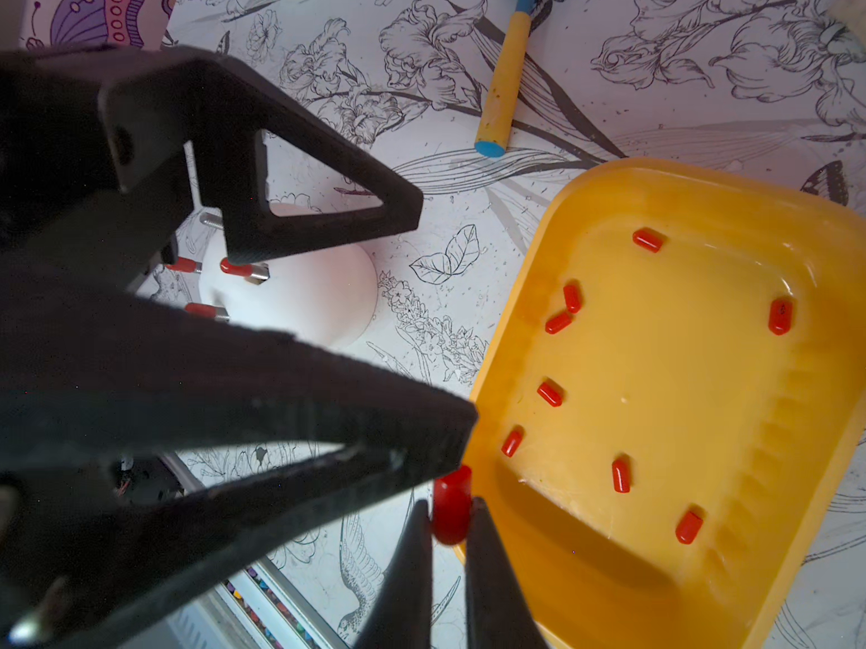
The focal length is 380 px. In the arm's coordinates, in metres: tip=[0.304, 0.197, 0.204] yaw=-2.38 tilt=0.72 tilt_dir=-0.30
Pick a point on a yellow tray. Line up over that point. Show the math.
Yellow tray: pixel (736, 410)
Where the gripper would land: (447, 522)
Gap right in the picture ≈ 0.109 m
Gap up in the picture ≈ 0.014 m
Picture right, in the arm's axes = (cos(yaw), sin(yaw)) = (cos(-2.38), sin(-2.38)) = (-0.724, -0.690)
Picture up, in the arm's axes = (-sin(yaw), cos(yaw)) = (0.690, -0.724)
Move = gap right × picture right + gap up × picture up = 0.109 × (-0.724, -0.690) + 0.014 × (0.690, -0.724) = (-0.069, -0.085) m
New position = tip + move = (0.304, 0.197) + (-0.069, -0.085) = (0.235, 0.112) m
Distance to move = √((-0.069)² + (-0.085)²) = 0.109 m
Lined up before moving (within 0.02 m)? 0.109 ≥ 0.02, so no
